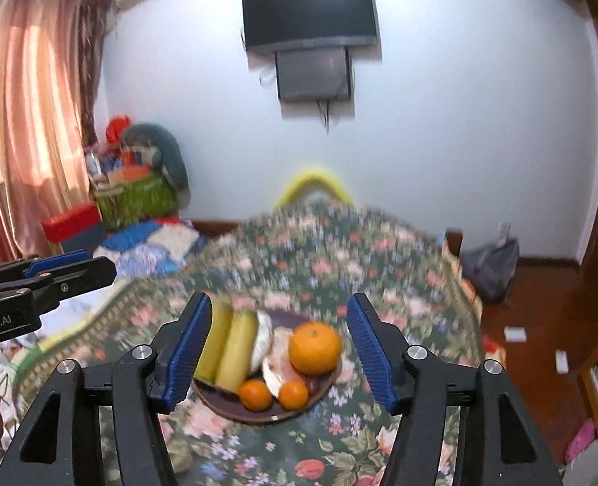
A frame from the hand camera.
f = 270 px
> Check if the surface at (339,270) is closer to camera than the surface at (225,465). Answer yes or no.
no
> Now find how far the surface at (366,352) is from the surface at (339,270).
49.4 centimetres
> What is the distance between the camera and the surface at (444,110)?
121.0 centimetres
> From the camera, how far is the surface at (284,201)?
165.7 centimetres
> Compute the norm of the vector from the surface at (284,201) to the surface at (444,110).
109.4 centimetres
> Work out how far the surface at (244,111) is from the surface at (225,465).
164.6 centimetres
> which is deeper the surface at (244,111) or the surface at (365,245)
the surface at (244,111)
